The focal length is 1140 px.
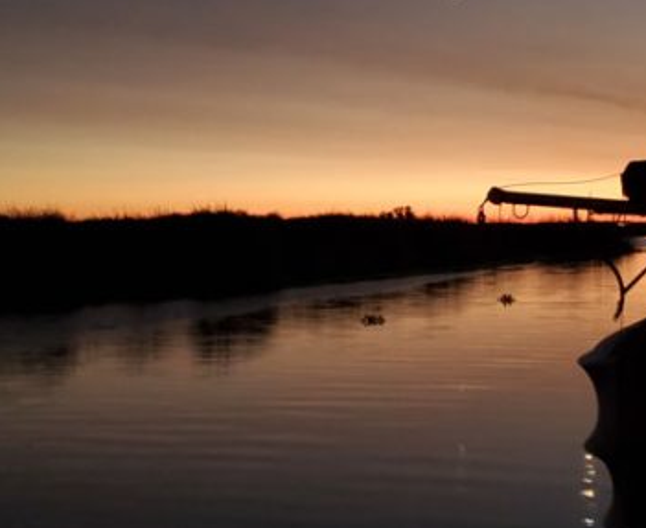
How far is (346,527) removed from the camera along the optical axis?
27.5 ft

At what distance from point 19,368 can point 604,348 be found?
15583mm

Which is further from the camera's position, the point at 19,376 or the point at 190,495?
the point at 19,376

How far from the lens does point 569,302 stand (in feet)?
110

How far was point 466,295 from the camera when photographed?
3674 cm

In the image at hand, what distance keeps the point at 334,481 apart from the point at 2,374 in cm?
909

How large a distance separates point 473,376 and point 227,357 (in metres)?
4.45

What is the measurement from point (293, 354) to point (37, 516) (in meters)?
10.9

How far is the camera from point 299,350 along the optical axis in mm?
20116

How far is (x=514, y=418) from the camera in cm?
1297

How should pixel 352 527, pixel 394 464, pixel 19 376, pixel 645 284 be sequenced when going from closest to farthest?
pixel 352 527 < pixel 394 464 < pixel 19 376 < pixel 645 284

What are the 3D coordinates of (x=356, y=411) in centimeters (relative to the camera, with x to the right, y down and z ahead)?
(40, 172, 1367)

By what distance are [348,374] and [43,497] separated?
314 inches

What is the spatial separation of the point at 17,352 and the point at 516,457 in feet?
39.1

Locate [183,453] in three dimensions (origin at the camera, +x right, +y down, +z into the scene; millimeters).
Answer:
(-1318, 1790, 11205)

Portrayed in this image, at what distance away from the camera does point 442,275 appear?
5186 cm

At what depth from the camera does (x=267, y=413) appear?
13484 mm

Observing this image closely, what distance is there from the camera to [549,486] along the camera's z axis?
9.61 metres

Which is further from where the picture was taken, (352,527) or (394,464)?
(394,464)

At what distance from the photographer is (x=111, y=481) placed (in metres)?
10.00

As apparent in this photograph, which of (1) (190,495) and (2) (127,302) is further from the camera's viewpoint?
(2) (127,302)

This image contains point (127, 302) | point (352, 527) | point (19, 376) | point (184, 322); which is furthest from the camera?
point (127, 302)

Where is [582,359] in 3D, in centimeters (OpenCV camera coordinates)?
(87, 32, 384)
